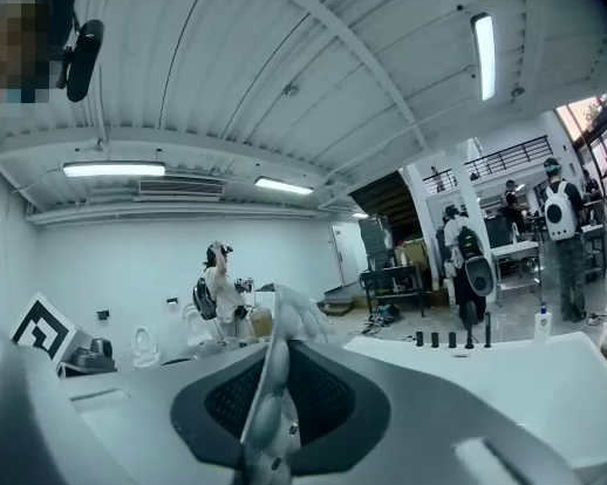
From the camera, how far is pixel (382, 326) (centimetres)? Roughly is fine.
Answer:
Around 252 centimetres.
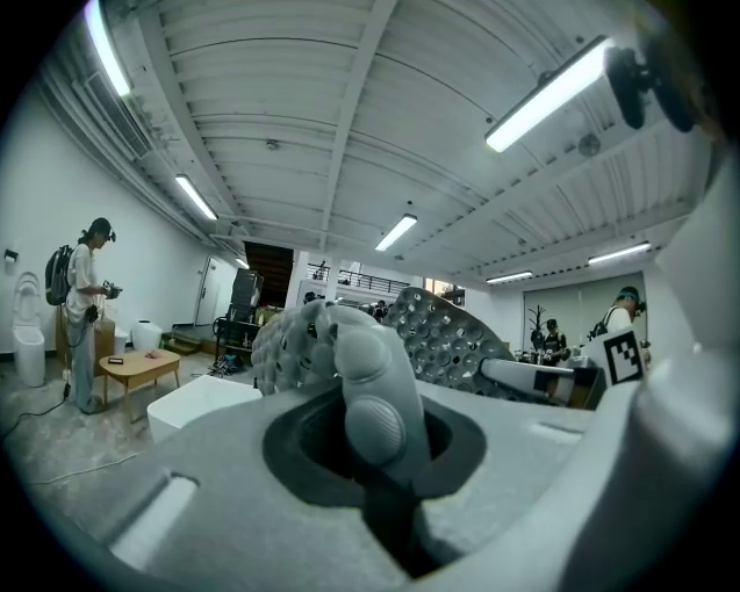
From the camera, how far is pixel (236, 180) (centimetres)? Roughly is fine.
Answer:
Around 184 centimetres.
